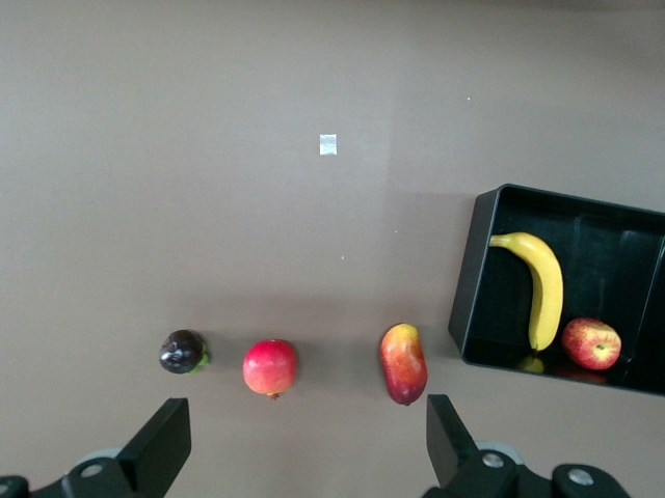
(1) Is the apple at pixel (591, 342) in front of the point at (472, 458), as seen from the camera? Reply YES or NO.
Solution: NO.
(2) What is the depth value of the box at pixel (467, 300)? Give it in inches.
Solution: 21.8 in.
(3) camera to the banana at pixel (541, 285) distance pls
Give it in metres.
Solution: 0.584 m.
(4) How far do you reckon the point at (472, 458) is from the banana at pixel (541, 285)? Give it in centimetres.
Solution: 54.2 cm.
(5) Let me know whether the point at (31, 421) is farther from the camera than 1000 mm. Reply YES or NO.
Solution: NO.
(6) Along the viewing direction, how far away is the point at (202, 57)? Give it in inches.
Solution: 22.4 in.
